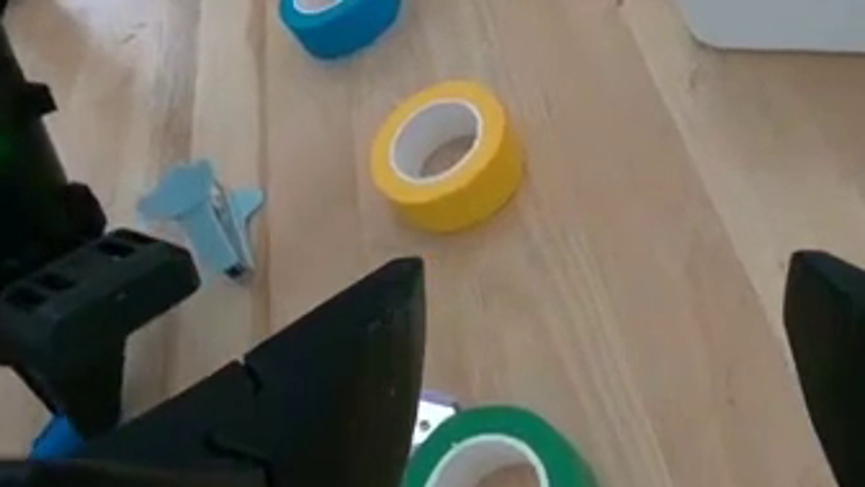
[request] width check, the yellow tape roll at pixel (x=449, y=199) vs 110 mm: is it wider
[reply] no
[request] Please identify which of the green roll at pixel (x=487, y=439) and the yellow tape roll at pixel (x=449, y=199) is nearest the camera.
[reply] It's the green roll.
